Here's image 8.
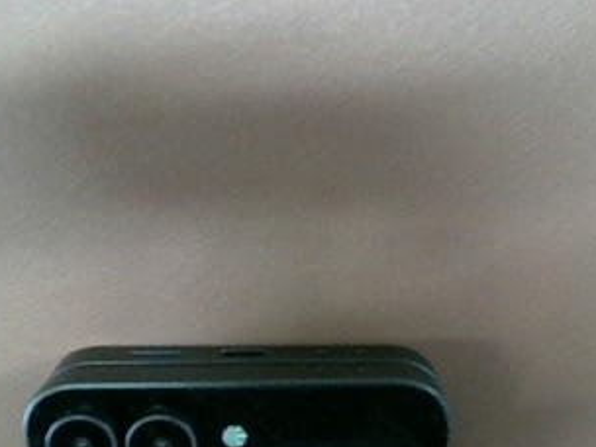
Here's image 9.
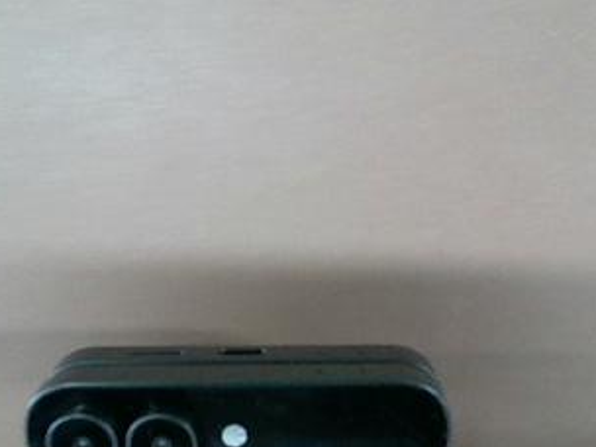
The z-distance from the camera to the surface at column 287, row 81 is 6.7 in.
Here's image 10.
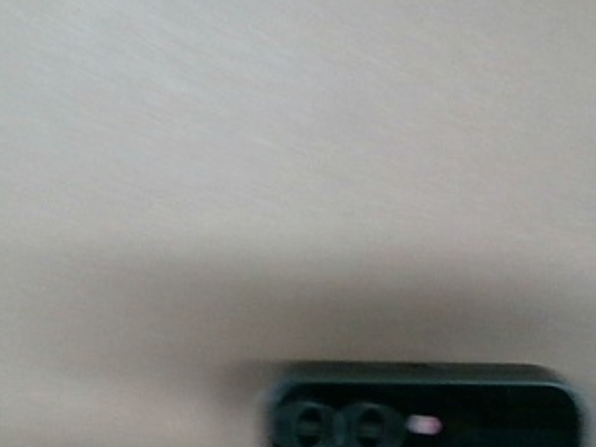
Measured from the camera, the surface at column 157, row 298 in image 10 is 6.8 in away.
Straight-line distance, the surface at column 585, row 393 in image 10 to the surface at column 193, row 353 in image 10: 3.6 in.
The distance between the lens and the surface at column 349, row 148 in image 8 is 5.0 in.
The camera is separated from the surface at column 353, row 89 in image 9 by 6.8 in.
